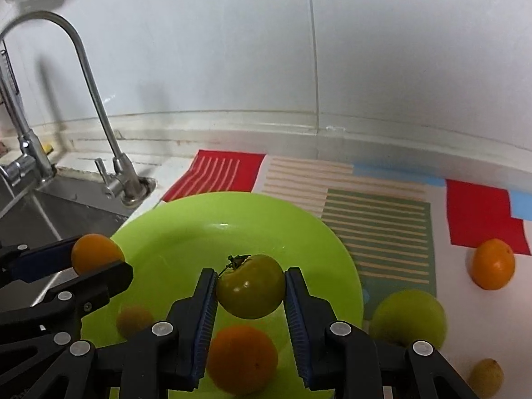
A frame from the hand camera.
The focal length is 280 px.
**Question:** Give me the width of the green tomato at pixel (249,291), please. (in mm) No need to be exact.
**Answer:** 28

**Question:** distance the green apple at pixel (410,317) and the patterned mat at pixel (382,206)
(in mm) No need to be exact.
**Answer:** 142

**Question:** Which one is farther, camera-wise: the green tomato at pixel (249,291) or the patterned mat at pixel (382,206)?
**Answer:** patterned mat

